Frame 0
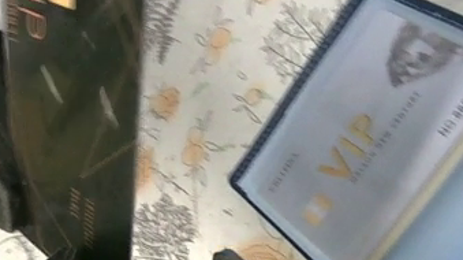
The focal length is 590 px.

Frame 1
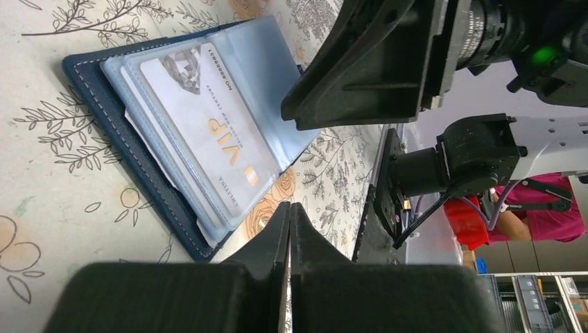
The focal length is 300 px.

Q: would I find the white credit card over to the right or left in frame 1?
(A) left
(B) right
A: (A) left
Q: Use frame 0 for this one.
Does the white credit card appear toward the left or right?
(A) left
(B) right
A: (B) right
